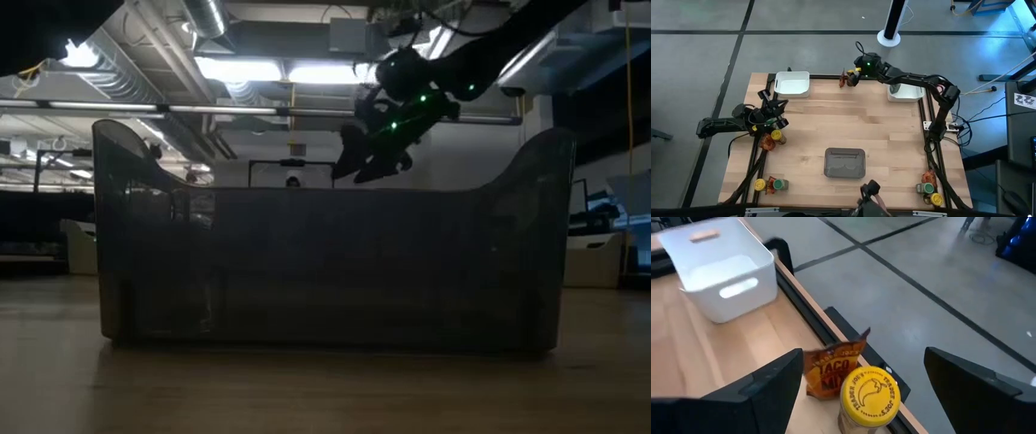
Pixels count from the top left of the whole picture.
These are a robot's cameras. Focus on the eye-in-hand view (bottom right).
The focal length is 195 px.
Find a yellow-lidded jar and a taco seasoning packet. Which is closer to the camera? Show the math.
Yellow-lidded jar: pixel (870, 394), depth ~ 15.7 cm
Taco seasoning packet: pixel (831, 367), depth ~ 20.4 cm
Compare the depths: 15.7 < 20.4
Closer: yellow-lidded jar
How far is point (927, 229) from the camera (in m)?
2.478
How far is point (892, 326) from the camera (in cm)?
143.5
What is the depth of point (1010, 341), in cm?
138.9
